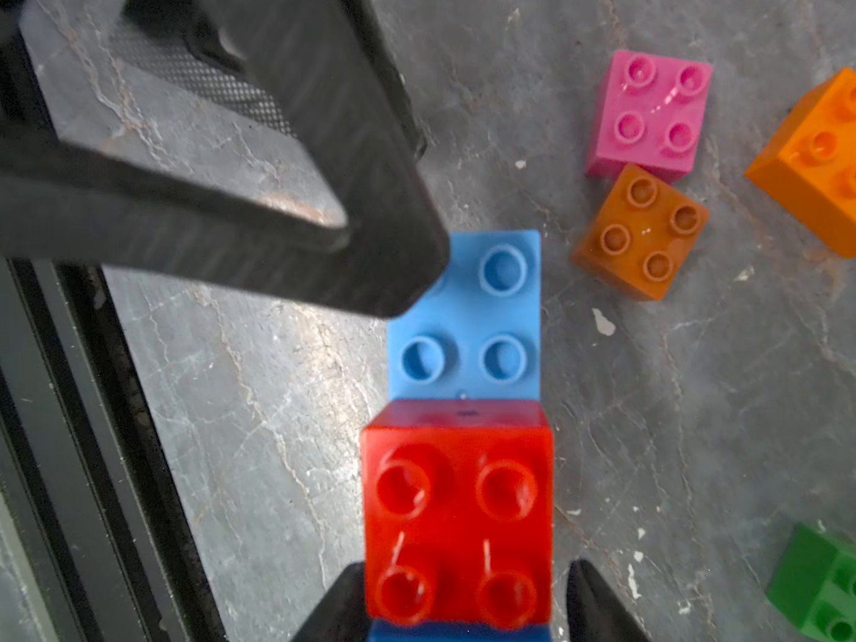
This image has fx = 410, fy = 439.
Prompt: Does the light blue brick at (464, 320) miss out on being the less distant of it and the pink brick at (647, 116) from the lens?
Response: no

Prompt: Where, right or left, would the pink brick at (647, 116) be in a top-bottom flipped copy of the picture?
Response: right

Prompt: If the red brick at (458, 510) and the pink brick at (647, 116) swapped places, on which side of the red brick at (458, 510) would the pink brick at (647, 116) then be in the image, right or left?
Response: left

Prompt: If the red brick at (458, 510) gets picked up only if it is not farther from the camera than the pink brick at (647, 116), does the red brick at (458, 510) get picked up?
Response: yes

